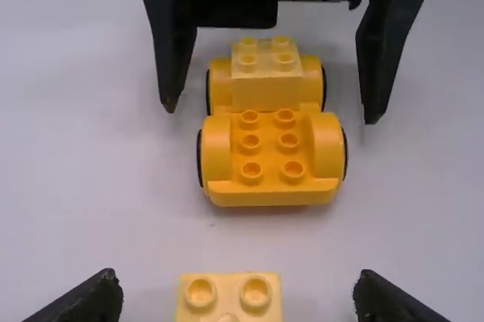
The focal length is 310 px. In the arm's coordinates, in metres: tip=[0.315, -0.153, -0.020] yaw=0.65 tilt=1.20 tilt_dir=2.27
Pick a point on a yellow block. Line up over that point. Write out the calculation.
Yellow block: pixel (230, 312)
Going straight down, the gripper lands at: (236, 289)
Gap right in the image ~ -0.002 m
Gap up in the image ~ -0.007 m
Image right, in the arm's axes = (cos(yaw), sin(yaw)) = (cos(0.65), sin(0.65)) = (0.796, 0.605)
Image up, in the arm's axes = (-sin(yaw), cos(yaw)) = (-0.605, 0.796)
Move = gap right * image right + gap up * image up = -0.002 * (0.796, 0.605) + (-0.007) * (-0.605, 0.796) = (0.003, -0.007) m
Target = tip + move = (0.315, -0.153) + (0.003, -0.007) = (0.318, -0.160) m
Distance to move = sqrt(0.003**2 + (-0.007)**2) = 0.008 m
Lined up already (within 0.02 m)? 0.008 < 0.02, so yes
